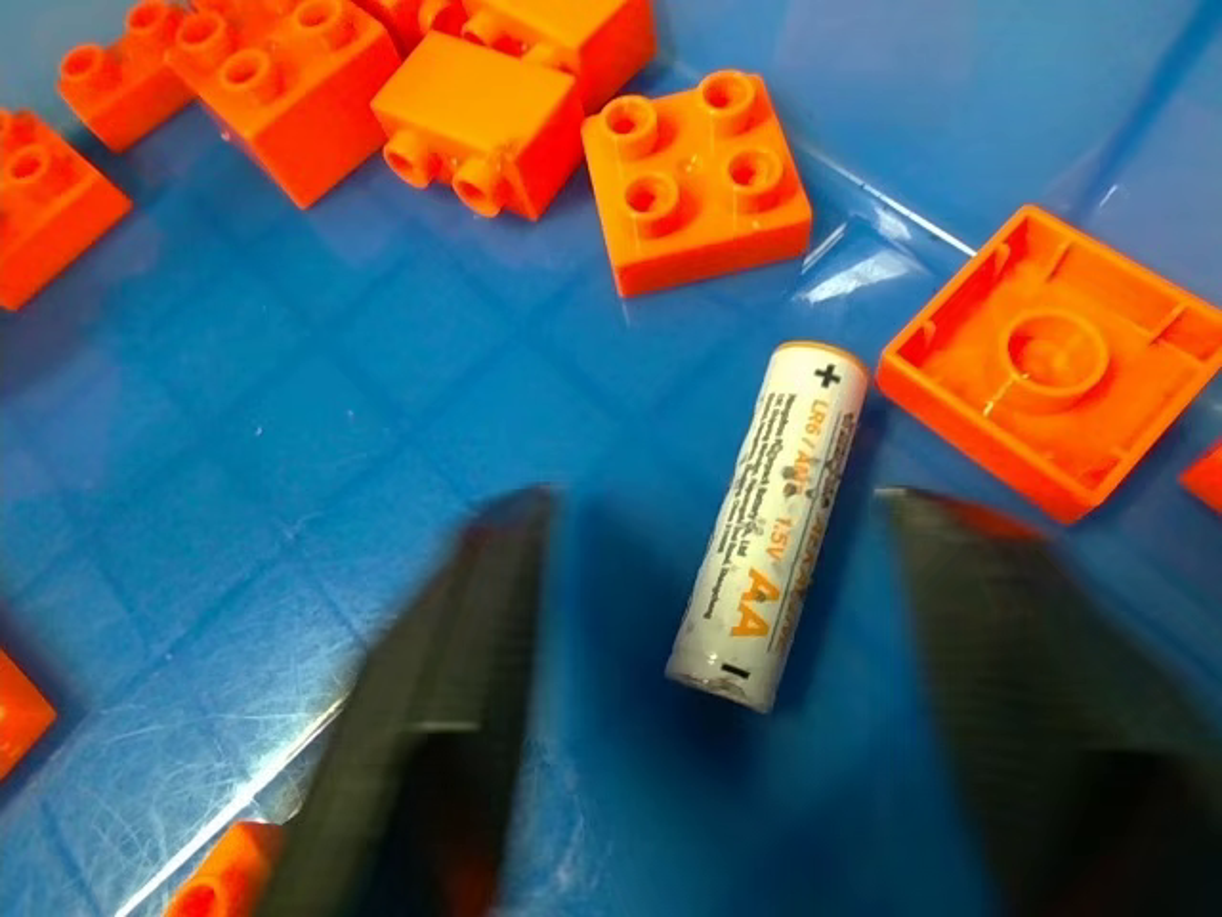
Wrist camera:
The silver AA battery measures 14 mm across.
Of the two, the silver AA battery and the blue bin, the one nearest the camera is the silver AA battery.
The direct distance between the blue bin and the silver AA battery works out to 83 mm.
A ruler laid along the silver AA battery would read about 51 mm.
